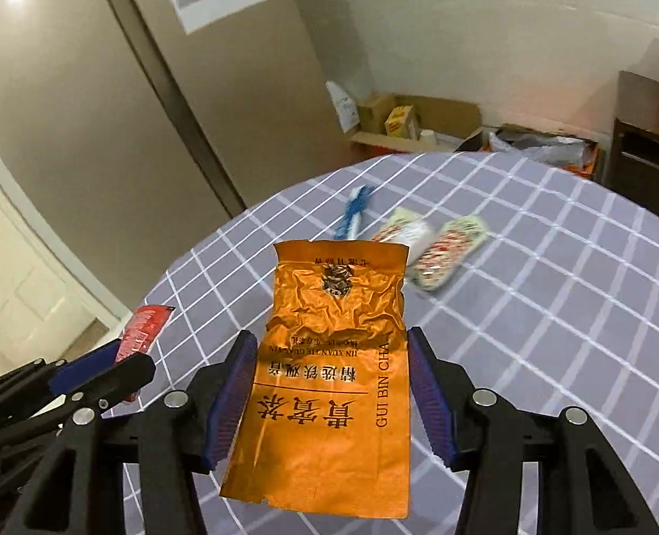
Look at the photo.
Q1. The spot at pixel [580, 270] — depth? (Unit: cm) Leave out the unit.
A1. 18.6

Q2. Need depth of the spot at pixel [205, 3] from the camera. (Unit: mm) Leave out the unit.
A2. 589

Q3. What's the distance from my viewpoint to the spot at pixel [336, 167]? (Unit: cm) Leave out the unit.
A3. 113.6

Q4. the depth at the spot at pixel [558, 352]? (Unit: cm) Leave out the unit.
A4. 16.0

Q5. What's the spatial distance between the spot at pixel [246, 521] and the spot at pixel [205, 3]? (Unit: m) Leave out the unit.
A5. 0.969

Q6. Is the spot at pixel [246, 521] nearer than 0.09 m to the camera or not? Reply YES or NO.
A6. NO

